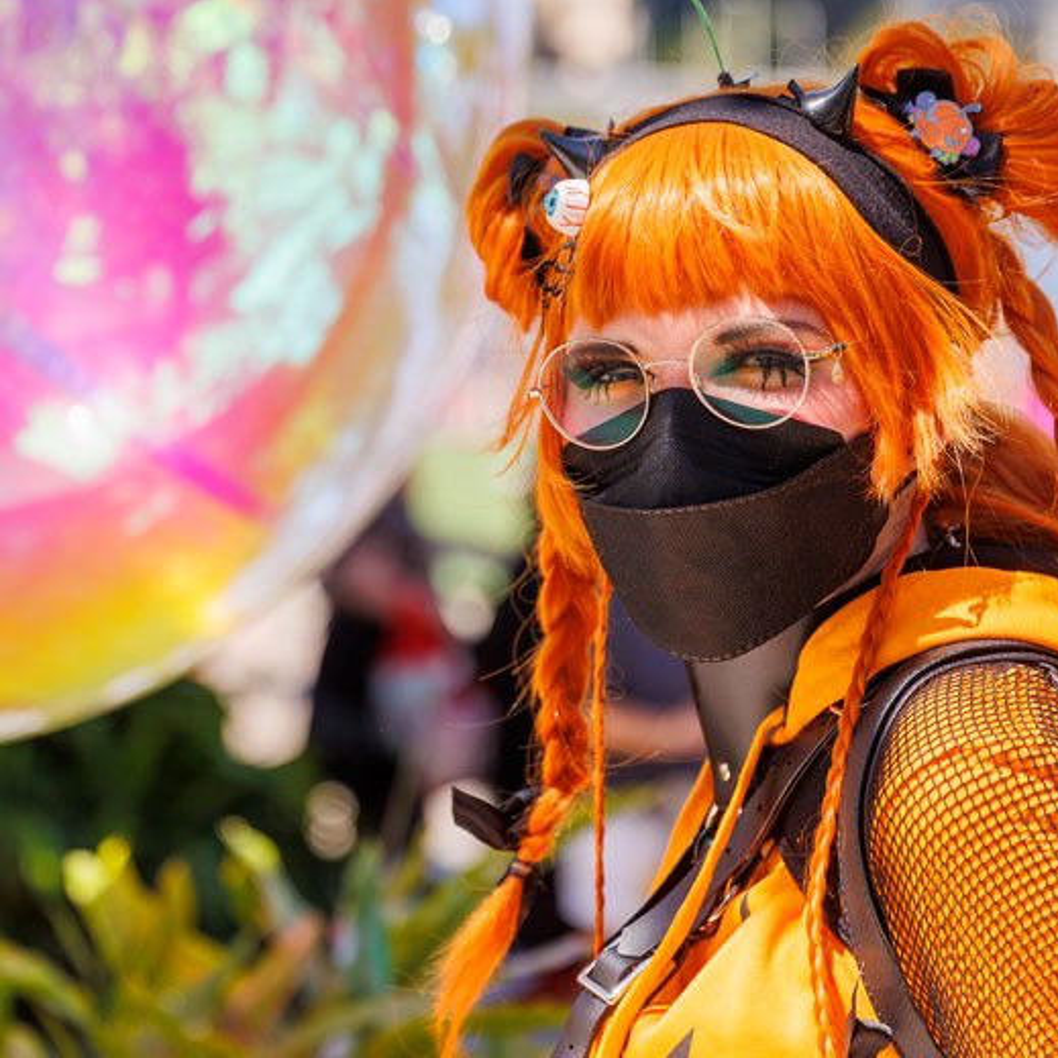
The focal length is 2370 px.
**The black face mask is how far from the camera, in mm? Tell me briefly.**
The distance between the lens and the black face mask is 1028 mm.

